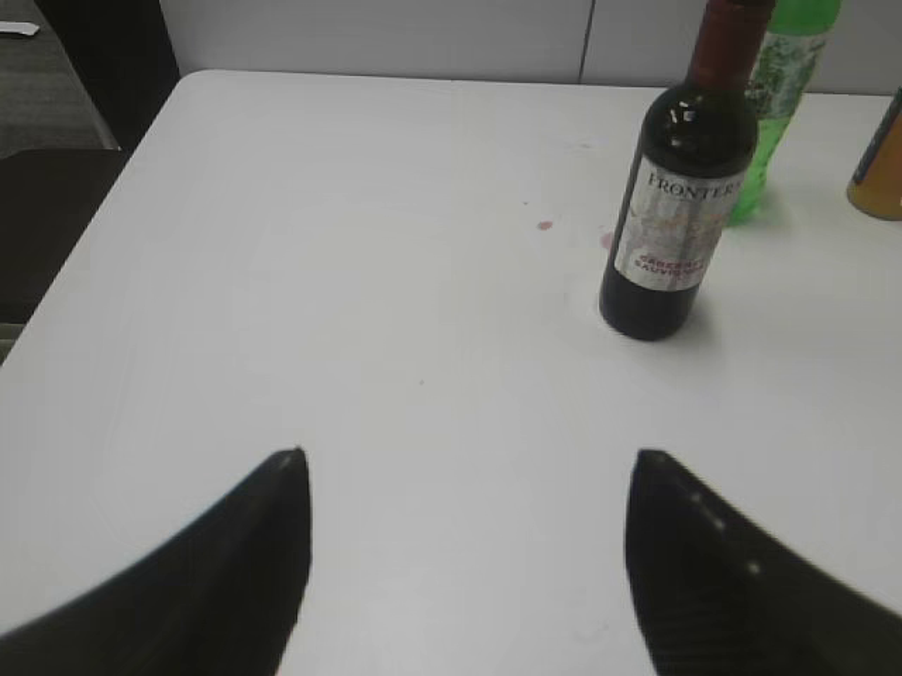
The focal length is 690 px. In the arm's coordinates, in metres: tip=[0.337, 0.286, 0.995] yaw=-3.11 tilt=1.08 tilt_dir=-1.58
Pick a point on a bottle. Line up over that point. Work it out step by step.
Bottle: pixel (677, 211)
Spot straight below the gripper: below the picture
Gap right in the picture ≈ 0.123 m
Gap up in the picture ≈ 0.235 m
Picture right, in the arm's axes = (cos(yaw), sin(yaw)) = (cos(-3.11), sin(-3.11)) = (-1.000, -0.032)
Picture up, in the arm's axes = (-sin(yaw), cos(yaw)) = (0.032, -1.000)
Move = gap right × picture right + gap up × picture up = 0.123 × (-1.000, -0.032) + 0.235 × (0.032, -1.000) = (-0.115, -0.239) m
New position = tip + move = (0.337, 0.286) + (-0.115, -0.239) = (0.222, 0.047) m
Length of the move = √((-0.115)² + (-0.239)²) = 0.265 m
Lined up before moving (within 0.02 m)? 0.265 ≥ 0.02, so no
